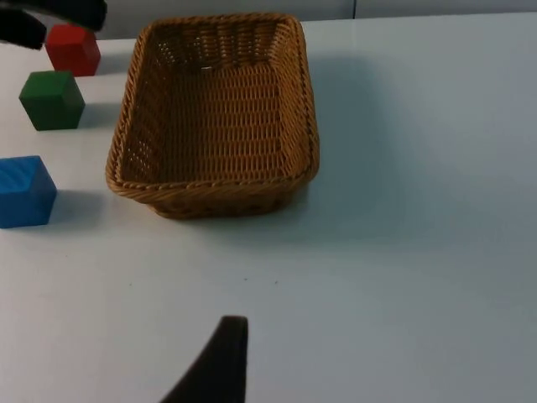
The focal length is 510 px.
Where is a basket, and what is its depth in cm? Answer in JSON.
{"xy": [216, 138], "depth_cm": 58.2}
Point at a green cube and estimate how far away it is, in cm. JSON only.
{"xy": [51, 98], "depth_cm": 58.3}
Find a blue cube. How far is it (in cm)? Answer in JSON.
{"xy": [27, 185], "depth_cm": 48.8}
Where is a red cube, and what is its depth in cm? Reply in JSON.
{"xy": [71, 46], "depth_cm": 65.7}
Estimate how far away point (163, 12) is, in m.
0.790
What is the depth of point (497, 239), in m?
0.475
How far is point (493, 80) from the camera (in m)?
0.632
